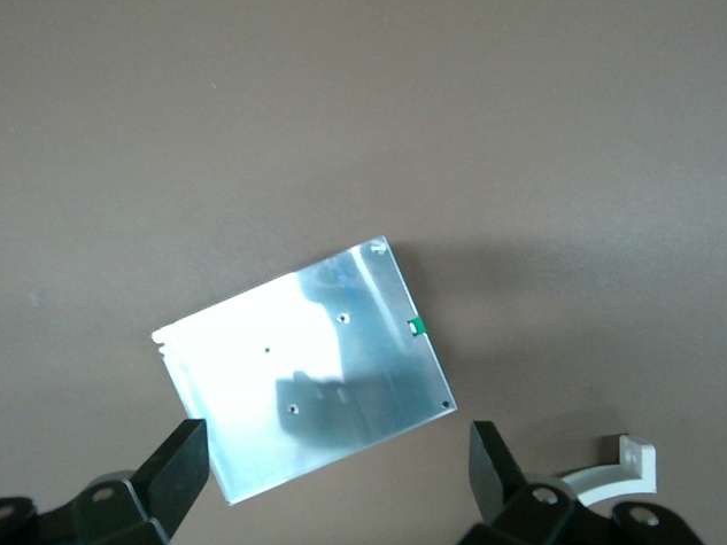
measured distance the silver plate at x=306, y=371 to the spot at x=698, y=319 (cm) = 23.9
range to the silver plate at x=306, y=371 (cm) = 22.8
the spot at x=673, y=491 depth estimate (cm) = 26.8
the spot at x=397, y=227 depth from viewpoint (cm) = 26.6
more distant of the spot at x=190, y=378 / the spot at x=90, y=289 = spot at x=90, y=289
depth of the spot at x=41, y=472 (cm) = 26.5
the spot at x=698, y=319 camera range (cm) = 26.8
